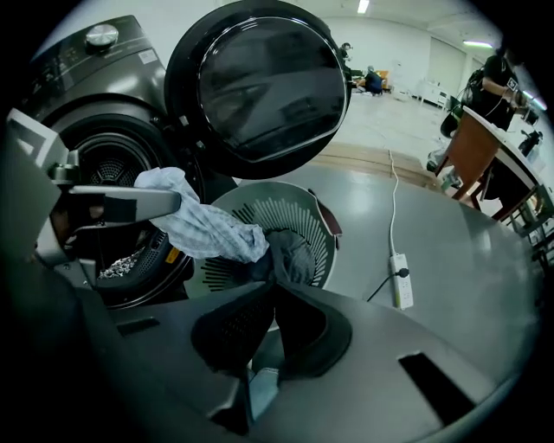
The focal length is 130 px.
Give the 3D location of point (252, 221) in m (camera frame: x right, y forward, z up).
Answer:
(-0.084, 0.450, -0.009)

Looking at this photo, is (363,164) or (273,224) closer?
(273,224)

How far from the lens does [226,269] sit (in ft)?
1.257

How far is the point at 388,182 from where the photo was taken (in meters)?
0.554

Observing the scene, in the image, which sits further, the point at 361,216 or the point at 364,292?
the point at 361,216

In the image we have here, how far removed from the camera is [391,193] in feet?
1.697

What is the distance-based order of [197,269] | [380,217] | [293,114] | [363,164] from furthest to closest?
[363,164], [380,217], [197,269], [293,114]

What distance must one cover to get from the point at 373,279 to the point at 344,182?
0.473 meters

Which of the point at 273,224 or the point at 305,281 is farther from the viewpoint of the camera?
the point at 273,224

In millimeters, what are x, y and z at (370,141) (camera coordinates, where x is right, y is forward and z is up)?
(1067, 1169, 878)

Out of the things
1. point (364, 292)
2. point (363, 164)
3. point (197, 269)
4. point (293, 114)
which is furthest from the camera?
point (363, 164)

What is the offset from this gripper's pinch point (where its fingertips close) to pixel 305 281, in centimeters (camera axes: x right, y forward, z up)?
(9.5, 26.5, -14.1)

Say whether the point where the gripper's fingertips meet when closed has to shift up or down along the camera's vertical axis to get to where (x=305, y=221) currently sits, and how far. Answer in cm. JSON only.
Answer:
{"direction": "up", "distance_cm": 4.5}

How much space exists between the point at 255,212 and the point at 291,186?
0.555 feet

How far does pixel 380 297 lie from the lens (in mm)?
334

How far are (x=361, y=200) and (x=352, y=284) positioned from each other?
1.221 ft

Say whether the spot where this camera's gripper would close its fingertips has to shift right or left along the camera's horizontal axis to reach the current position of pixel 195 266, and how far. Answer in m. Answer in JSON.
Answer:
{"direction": "left", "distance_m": 0.207}

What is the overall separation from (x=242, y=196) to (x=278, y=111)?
23.5 cm

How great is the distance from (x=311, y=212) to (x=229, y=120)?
10.66 inches

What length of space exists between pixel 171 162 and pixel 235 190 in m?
0.186

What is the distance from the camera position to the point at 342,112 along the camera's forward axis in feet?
0.901

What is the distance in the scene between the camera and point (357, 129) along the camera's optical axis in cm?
135.8

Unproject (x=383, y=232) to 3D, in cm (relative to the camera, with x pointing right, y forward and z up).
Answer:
(43.7, 44.1, -5.7)

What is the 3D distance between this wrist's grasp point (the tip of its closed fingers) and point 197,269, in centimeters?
29.4

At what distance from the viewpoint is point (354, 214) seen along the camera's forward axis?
51.5 centimetres

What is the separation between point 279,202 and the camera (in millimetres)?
377

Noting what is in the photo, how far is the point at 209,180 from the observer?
1.209ft
